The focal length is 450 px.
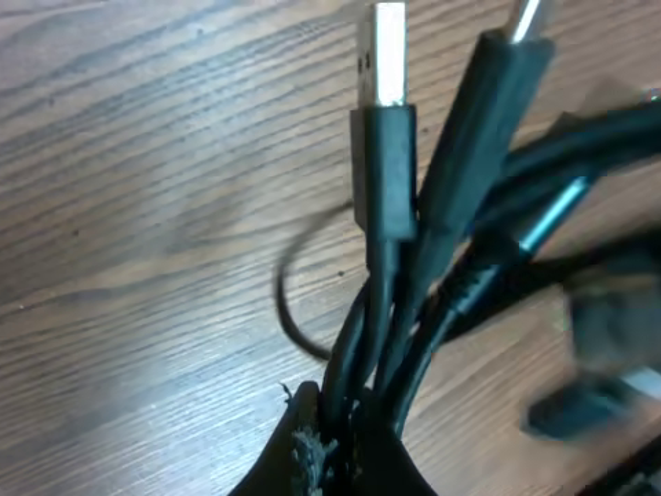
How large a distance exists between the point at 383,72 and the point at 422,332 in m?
0.057

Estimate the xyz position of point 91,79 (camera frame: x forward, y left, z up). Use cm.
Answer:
(21.8, 11.5, 8.1)

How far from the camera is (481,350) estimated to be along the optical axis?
0.347 metres

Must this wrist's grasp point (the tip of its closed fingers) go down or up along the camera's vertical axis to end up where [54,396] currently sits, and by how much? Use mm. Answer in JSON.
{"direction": "down", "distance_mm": 45}

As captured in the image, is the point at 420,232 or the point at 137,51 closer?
the point at 420,232

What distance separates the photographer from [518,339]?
0.361 meters

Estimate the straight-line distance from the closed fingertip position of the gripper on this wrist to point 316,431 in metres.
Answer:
0.024

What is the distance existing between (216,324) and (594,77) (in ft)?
1.080

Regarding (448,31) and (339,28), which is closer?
(339,28)

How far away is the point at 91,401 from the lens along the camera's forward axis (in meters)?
0.247

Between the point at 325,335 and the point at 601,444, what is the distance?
0.339 meters

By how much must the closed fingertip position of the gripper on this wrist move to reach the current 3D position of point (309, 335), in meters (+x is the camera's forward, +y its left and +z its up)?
(0.193, 0.016, -0.022)

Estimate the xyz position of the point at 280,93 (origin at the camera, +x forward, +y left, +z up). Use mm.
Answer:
(251, 28, 87)

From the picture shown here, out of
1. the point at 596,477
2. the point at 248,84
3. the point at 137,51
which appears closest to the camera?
the point at 137,51

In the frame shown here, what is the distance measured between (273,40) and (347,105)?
0.055 m

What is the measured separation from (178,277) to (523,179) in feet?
0.674

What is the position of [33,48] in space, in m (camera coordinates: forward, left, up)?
(0.207, 0.136, 0.091)

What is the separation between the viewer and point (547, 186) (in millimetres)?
90

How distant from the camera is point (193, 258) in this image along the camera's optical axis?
0.252 m

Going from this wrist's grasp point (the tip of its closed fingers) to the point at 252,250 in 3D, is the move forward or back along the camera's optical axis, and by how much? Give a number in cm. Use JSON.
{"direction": "forward", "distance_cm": 16.8}

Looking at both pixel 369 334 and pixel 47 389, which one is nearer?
pixel 369 334

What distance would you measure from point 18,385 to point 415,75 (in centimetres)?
28.2

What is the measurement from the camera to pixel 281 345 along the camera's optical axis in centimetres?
28.3

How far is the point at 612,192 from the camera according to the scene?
368 millimetres

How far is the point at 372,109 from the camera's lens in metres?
0.075

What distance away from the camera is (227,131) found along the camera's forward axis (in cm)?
24.5

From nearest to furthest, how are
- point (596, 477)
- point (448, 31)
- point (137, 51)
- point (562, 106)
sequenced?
point (137, 51)
point (448, 31)
point (562, 106)
point (596, 477)
